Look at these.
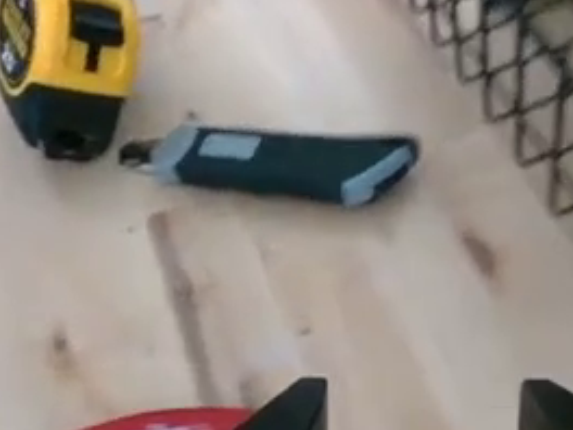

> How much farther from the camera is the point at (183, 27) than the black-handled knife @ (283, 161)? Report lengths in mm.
108
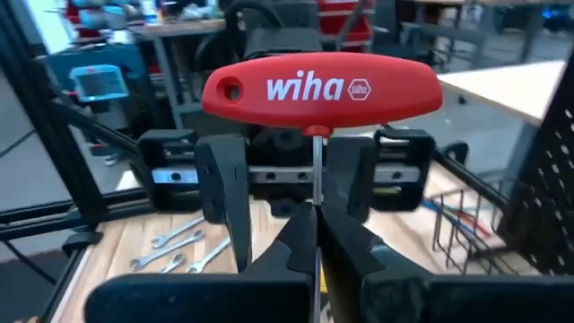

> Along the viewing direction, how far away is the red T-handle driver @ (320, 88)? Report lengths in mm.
91
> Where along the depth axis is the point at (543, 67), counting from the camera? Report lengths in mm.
1381
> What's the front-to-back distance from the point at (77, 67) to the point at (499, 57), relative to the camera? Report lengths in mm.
1463
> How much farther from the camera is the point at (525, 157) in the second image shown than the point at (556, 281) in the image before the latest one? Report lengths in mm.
79
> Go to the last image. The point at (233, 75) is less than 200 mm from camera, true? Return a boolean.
true
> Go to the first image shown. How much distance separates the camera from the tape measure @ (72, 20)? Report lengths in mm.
339
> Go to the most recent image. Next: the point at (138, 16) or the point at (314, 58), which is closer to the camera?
point at (314, 58)
